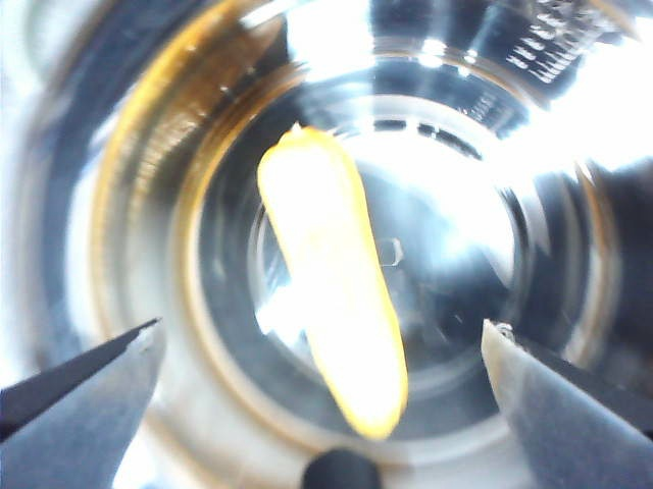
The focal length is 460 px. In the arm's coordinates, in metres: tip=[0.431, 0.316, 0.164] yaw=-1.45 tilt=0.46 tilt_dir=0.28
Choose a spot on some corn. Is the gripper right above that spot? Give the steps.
Corn: at (332, 318)
Spot straight below the gripper: (346, 330)
Offset right in the picture: about -0.005 m
Offset up in the picture: about 0.005 m
Picture right, in the arm's axes = (cos(yaw), sin(yaw)) = (cos(-1.45), sin(-1.45)) = (0.121, -0.993)
Picture up, in the arm's axes = (-sin(yaw), cos(yaw)) = (0.993, 0.121)
Move = offset right * picture right + offset up * picture up = -0.005 * (0.121, -0.993) + 0.005 * (0.993, 0.121) = (0.004, 0.006) m
New position = tip + move = (0.431, 0.316) + (0.004, 0.006) = (0.435, 0.322) m
Length of the move = sqrt(0.004^2 + 0.006^2) = 0.007 m
Lined up (within 0.02 m)? 0.007 < 0.02, so yes
